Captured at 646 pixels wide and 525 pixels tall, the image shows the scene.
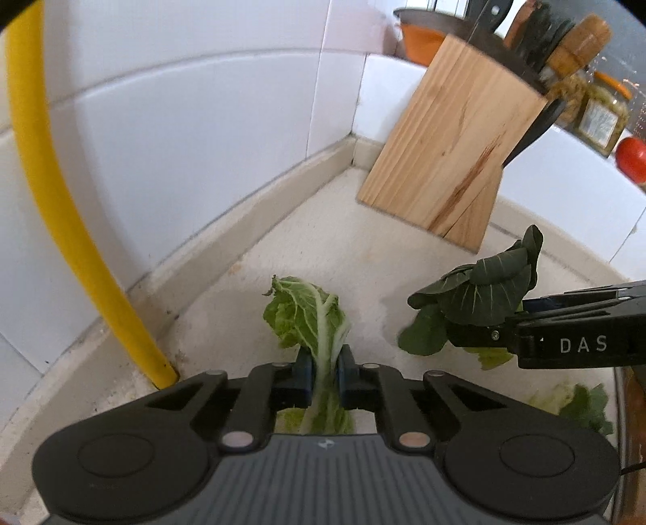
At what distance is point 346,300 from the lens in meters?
0.242

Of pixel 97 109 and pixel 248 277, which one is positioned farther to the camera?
pixel 248 277

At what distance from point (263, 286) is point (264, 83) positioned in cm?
16.6

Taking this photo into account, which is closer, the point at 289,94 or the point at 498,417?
the point at 498,417

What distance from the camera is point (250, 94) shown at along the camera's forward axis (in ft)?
0.631

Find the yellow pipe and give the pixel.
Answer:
[61,226]

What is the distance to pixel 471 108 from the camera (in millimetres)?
219

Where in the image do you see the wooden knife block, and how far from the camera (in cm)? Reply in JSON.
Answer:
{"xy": [452, 153], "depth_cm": 25.7}

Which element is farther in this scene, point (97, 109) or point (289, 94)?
point (289, 94)

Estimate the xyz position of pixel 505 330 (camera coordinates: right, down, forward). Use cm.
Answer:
(10.0, 2.8, 14.5)

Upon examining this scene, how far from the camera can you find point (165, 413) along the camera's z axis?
64 mm

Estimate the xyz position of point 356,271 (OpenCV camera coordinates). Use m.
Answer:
(0.027, -0.009, 0.267)

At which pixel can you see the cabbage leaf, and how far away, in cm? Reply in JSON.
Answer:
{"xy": [313, 315], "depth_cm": 14.7}

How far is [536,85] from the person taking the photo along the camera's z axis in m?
0.175

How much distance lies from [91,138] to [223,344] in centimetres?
15.6

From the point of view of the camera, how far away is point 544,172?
0.980 feet

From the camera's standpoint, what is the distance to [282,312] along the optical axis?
0.519ft

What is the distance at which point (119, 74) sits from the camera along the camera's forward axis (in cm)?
9.7

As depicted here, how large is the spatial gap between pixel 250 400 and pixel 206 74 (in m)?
0.186

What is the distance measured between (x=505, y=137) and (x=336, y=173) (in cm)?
22.3

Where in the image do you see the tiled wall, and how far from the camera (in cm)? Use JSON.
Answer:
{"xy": [182, 133], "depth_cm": 15.9}
